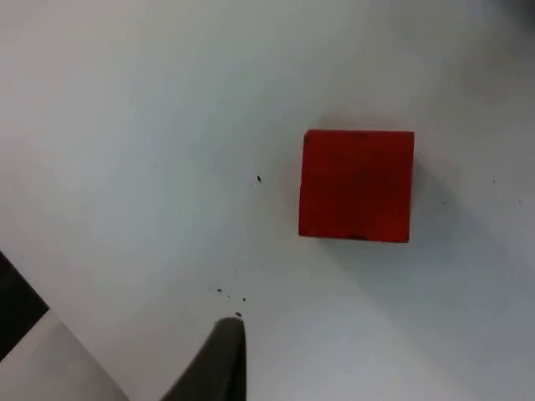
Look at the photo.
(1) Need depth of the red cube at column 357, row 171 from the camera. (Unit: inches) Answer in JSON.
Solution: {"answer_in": 8.6}
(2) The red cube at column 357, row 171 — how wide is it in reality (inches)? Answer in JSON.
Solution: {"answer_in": 1.8}
